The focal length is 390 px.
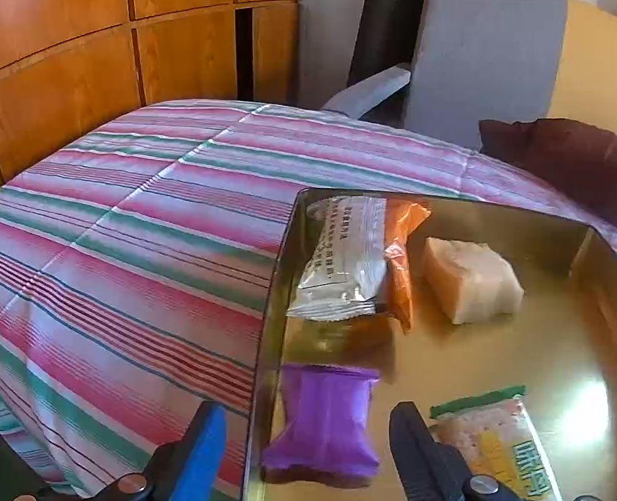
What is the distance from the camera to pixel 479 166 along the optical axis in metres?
0.463

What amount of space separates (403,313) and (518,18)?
38.35 inches

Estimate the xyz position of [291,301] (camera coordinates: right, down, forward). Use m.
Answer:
(-0.010, 0.032, 0.239)

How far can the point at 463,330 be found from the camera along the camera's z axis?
0.255 metres

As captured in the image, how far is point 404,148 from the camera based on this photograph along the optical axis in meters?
0.487

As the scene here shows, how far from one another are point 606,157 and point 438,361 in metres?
0.395

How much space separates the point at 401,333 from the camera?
25.2 centimetres

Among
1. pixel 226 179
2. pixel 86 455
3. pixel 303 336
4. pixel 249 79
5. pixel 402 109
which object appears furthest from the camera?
pixel 249 79

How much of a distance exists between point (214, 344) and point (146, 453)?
0.276 ft

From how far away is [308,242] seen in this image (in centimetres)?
26.7

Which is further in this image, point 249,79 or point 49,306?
point 249,79

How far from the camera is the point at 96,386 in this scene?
209mm

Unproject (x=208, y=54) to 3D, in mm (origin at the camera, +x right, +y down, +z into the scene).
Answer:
(-268, -549, 942)

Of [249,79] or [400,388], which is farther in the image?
[249,79]

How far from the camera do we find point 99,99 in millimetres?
688

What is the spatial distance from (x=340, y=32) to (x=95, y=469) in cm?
140.1

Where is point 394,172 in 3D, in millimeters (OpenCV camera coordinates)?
(98, -91, 432)

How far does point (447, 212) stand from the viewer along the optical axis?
298 mm

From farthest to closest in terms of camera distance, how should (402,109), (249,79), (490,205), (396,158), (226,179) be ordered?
(249,79) → (402,109) → (396,158) → (226,179) → (490,205)

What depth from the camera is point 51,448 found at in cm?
18.1

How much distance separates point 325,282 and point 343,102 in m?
0.556

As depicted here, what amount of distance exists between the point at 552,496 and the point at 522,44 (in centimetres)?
101.7
